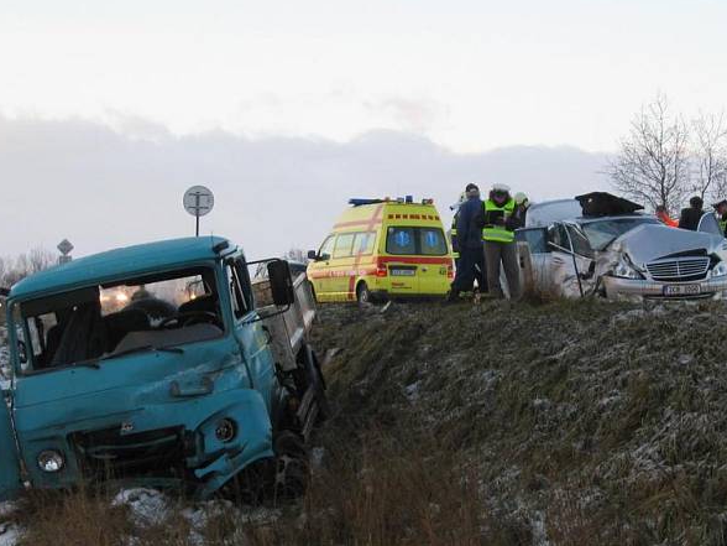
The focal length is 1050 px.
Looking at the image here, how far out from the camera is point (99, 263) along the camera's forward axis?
871cm

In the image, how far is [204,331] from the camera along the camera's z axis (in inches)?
329

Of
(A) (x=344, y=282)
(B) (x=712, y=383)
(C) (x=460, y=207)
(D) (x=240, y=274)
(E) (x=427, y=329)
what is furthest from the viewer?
(A) (x=344, y=282)

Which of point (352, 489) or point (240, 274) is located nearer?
point (352, 489)

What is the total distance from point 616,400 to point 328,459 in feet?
9.19

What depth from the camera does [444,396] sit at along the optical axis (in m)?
10.2

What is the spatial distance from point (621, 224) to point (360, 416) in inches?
246

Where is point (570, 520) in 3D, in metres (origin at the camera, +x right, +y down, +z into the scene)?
(1.15, 1.37, 5.85)

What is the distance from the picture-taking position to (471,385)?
32.9 ft

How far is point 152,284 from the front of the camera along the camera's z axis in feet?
28.0

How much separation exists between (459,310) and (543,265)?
7.18ft

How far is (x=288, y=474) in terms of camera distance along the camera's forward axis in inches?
313

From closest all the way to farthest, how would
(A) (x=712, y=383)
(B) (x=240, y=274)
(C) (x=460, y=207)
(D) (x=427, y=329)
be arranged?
(A) (x=712, y=383)
(B) (x=240, y=274)
(D) (x=427, y=329)
(C) (x=460, y=207)

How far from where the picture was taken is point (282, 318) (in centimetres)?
1022

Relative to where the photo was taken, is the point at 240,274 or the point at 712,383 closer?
the point at 712,383

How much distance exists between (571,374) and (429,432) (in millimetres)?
1377

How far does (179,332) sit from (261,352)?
36.1 inches

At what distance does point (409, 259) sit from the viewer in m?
20.0

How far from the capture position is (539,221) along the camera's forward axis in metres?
17.8

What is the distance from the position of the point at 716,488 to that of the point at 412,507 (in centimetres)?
192

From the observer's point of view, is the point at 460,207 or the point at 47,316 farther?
the point at 460,207

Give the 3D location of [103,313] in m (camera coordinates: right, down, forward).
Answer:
(-2.12, 0.33, 8.48)

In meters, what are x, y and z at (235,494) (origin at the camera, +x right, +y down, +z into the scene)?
(-0.94, 1.62, 7.66)
